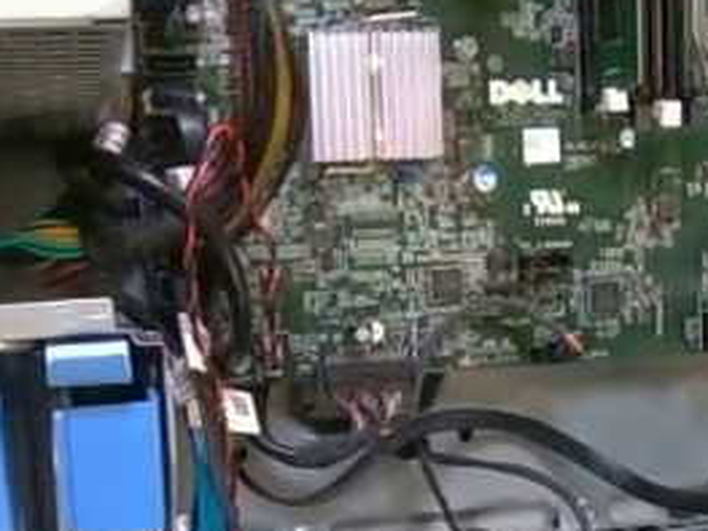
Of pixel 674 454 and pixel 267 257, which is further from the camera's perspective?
pixel 674 454

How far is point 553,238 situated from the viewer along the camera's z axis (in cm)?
38.3

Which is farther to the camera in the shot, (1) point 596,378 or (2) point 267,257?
(1) point 596,378

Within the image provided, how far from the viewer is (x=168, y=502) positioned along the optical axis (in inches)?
8.31

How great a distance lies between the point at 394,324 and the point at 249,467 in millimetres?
70

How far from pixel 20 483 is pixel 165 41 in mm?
178

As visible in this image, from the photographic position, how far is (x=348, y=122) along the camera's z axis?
35.6 cm

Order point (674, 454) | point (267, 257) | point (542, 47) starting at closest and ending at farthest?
point (267, 257) → point (542, 47) → point (674, 454)

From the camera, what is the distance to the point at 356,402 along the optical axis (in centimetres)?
35.6

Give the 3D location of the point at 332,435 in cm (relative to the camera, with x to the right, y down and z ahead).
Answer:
(-0.7, 5.8, 36.2)

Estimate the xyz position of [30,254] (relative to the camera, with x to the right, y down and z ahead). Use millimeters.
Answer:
(-84, -3, 273)

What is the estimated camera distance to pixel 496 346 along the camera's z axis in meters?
0.376

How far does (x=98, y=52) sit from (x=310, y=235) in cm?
14.5

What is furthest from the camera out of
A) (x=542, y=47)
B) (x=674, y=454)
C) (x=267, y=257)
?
(x=674, y=454)

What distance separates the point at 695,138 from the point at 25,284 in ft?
0.800

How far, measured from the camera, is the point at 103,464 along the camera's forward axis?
8.04 inches

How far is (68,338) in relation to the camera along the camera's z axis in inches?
8.09

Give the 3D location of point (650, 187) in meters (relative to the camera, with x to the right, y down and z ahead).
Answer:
(0.103, -0.026, 0.394)

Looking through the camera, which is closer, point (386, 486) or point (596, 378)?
point (386, 486)

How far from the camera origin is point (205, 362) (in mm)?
302

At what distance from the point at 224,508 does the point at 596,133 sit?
19.4cm

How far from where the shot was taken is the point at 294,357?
355 mm

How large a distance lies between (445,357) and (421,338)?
0.011 m
